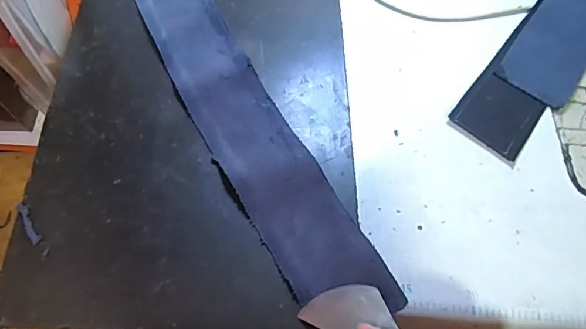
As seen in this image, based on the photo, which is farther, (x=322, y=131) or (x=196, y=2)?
(x=196, y=2)

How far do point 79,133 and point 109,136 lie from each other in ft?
0.084

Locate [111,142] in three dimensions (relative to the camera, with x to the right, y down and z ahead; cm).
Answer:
(-14.8, -1.8, 35.0)

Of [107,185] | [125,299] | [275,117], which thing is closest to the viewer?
[125,299]

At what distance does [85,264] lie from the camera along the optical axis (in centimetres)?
30.8

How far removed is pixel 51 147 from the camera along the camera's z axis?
34.5cm

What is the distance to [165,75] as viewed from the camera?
38.0 centimetres

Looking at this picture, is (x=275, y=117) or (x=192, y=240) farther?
(x=275, y=117)

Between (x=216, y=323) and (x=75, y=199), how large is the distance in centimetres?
14.3

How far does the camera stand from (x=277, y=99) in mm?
379

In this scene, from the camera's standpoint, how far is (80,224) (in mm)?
320

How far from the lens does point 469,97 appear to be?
1.406 feet

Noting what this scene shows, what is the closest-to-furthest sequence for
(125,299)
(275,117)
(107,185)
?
(125,299) < (107,185) < (275,117)

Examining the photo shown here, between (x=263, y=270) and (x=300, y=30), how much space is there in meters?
0.227

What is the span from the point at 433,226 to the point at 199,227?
189 millimetres

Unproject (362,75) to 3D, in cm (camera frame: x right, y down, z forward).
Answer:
(6.6, -8.5, 43.0)

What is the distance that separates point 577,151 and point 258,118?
284 mm

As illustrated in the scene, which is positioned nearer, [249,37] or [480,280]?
[480,280]

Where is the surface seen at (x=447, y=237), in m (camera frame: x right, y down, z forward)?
(0.124, 0.058, 0.372)

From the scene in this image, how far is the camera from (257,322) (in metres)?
0.305

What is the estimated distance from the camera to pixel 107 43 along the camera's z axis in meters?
0.394

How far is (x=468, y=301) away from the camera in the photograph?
35.2 centimetres

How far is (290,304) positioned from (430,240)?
0.131 m
